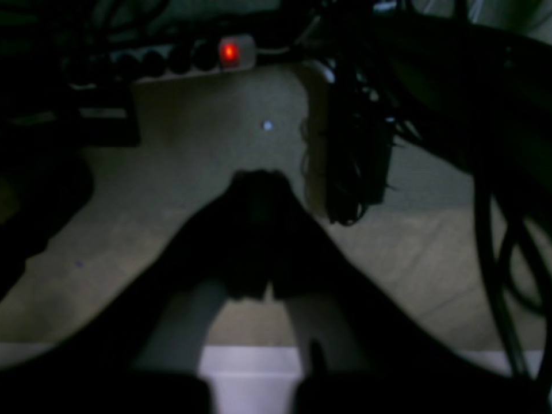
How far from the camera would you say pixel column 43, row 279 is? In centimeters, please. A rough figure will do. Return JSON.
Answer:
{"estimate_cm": 88}
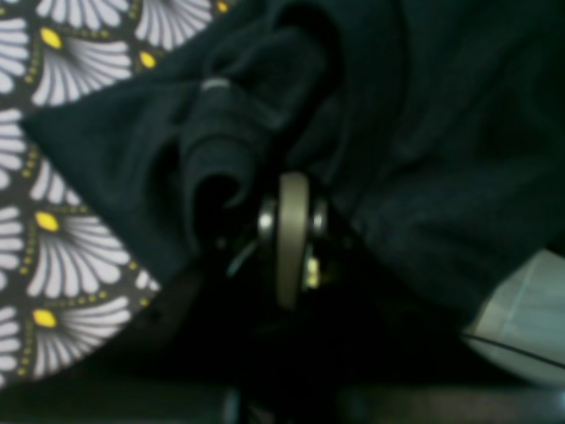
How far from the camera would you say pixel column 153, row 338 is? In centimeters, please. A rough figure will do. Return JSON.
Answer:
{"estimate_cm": 6}
